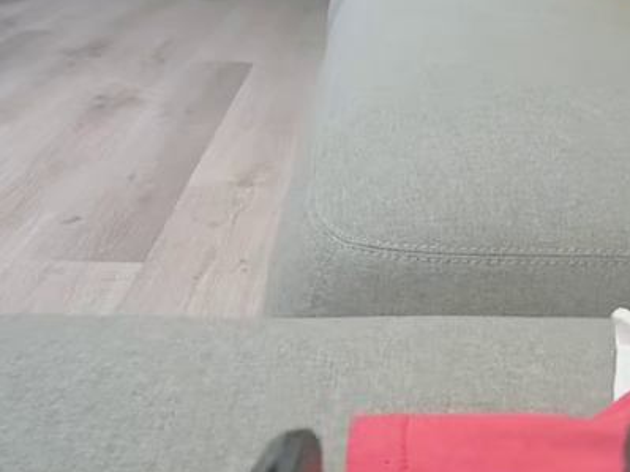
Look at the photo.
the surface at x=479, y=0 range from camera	42.6 in
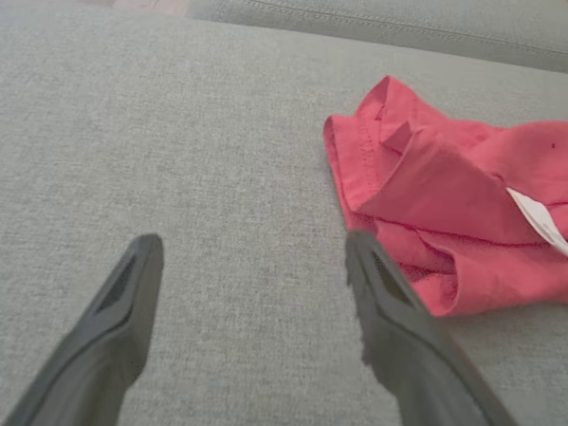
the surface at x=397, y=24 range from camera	21.4 in
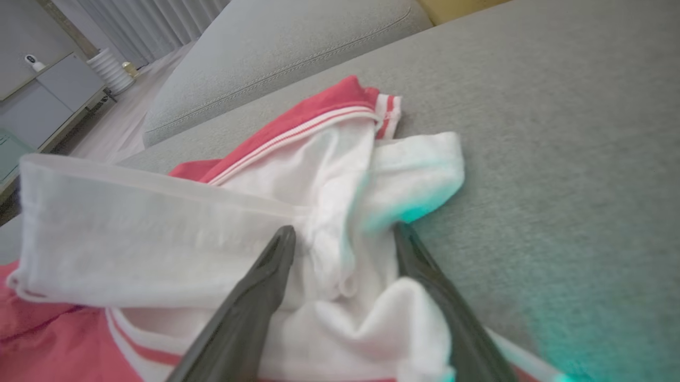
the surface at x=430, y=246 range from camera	3.6 in
